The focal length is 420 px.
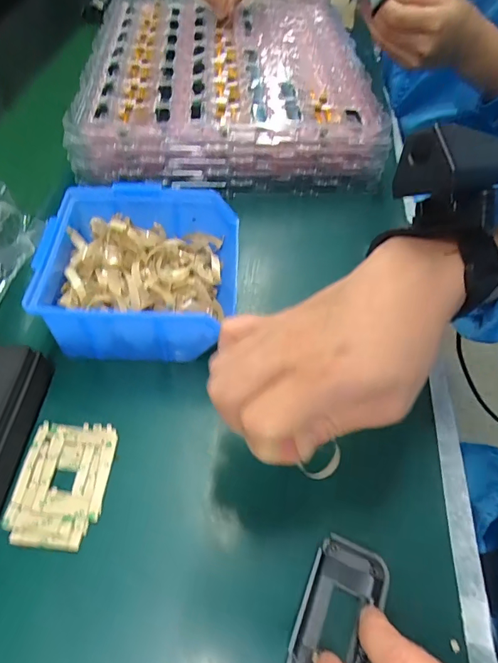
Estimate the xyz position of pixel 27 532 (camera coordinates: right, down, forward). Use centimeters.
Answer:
(-12.6, 11.4, 23.4)

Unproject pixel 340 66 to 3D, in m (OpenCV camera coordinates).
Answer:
(0.105, -0.305, 0.503)

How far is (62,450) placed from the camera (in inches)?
10.37

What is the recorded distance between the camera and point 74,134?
0.366 metres

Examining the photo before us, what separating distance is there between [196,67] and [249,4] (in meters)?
0.184

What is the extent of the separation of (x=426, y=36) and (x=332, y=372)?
40.5 centimetres

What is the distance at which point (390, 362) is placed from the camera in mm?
187

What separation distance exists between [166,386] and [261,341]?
4.95 inches

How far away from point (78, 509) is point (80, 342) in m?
0.107

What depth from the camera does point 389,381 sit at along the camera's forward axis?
187 millimetres

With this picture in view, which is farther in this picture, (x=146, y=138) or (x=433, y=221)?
(x=146, y=138)

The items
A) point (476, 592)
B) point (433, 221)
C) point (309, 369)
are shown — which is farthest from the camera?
point (476, 592)

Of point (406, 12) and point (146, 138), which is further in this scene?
point (406, 12)

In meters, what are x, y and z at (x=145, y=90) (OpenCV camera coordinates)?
(-0.103, -0.238, 0.422)

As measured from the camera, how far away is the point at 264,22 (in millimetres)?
554

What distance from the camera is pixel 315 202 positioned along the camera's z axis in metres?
0.440

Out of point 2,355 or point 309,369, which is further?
point 2,355

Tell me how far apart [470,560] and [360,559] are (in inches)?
2.45

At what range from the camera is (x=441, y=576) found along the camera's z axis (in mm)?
237

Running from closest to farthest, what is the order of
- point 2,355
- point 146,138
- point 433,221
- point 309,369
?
point 309,369 → point 433,221 → point 2,355 → point 146,138

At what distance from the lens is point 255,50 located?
1.615ft

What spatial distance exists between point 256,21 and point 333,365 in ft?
1.778

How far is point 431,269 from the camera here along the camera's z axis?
0.211 meters
